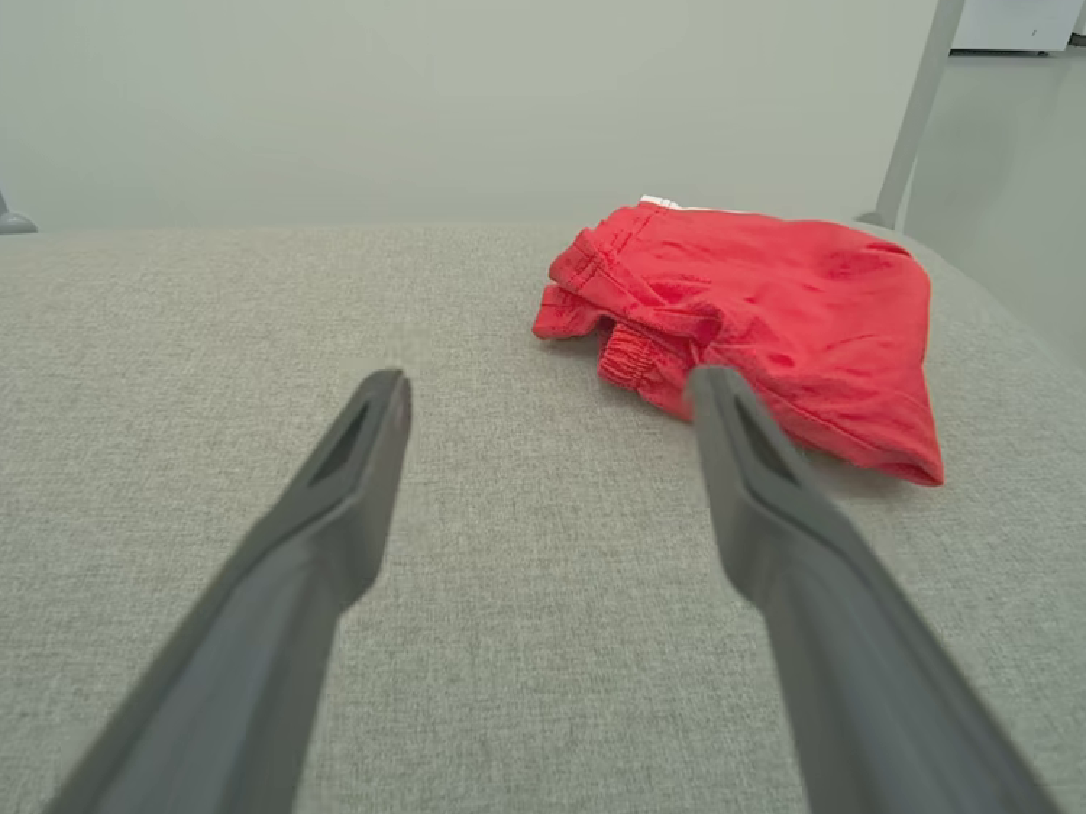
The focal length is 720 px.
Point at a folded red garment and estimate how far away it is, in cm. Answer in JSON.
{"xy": [785, 313], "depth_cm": 28.6}
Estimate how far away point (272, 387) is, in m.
0.284
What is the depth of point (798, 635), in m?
0.071
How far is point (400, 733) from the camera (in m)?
0.184
